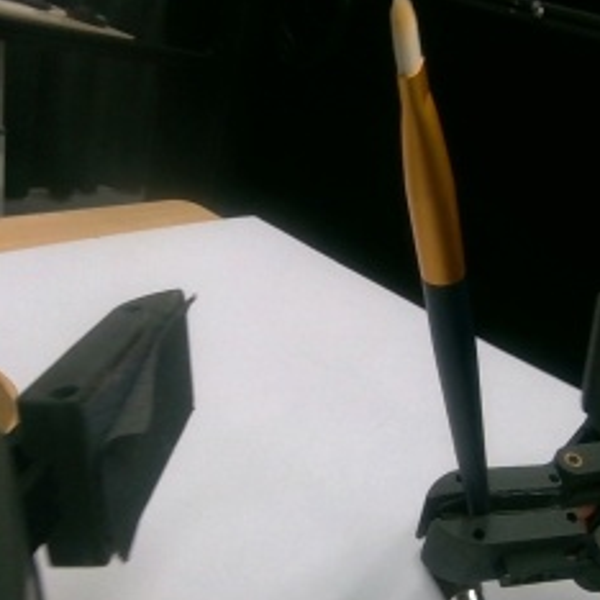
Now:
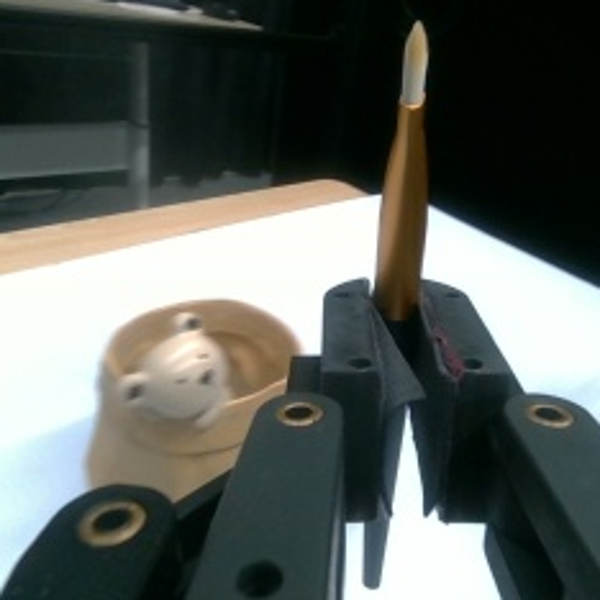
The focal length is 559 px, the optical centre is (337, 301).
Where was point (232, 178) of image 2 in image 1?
[107, 193]
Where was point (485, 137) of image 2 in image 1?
[362, 165]
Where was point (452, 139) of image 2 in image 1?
[330, 166]
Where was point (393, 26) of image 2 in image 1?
[274, 49]
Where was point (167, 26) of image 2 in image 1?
[19, 24]
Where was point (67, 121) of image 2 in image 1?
out of view
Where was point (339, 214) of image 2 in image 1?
[179, 237]
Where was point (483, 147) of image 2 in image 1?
[360, 175]
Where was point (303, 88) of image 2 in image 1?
[180, 104]
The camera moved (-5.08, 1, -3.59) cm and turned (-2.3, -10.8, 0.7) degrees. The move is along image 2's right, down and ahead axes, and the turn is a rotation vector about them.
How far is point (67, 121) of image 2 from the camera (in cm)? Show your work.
Match in image 1: out of view, so can't triangulate
Depth ≈ 164.4 cm
